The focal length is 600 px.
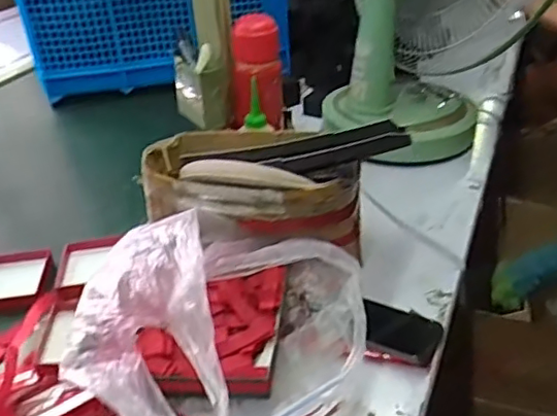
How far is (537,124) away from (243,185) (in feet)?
4.582

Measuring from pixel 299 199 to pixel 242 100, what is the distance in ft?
0.996

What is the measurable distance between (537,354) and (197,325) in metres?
0.561

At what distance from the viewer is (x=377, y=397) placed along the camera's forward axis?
582 millimetres

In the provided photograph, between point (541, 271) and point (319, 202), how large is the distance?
60.9cm

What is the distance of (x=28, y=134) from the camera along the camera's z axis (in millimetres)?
1178

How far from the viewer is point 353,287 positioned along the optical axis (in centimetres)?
57.2

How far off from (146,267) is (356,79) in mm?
562

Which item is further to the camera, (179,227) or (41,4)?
(41,4)

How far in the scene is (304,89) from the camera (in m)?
1.267

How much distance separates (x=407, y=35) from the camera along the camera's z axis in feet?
3.292

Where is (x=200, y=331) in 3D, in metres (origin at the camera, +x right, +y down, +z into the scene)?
(-0.062, 0.100, 0.483)

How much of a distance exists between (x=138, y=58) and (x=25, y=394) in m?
0.792

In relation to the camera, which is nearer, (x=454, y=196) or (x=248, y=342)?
(x=248, y=342)

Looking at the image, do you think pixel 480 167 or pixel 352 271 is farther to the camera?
pixel 480 167

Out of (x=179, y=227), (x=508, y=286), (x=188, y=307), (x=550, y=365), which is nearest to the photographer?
(x=188, y=307)

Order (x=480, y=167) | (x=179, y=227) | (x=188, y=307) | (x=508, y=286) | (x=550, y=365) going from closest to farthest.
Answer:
1. (x=188, y=307)
2. (x=179, y=227)
3. (x=550, y=365)
4. (x=480, y=167)
5. (x=508, y=286)

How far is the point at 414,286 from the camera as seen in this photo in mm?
714

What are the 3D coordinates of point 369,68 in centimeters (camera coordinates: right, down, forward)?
(14.6, -22.0, 95.7)

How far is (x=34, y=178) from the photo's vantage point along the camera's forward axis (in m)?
1.034

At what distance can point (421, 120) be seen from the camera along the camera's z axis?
1035 mm

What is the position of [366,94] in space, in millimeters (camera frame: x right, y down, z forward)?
(145, -183, 977)

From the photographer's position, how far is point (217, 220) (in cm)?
66.1
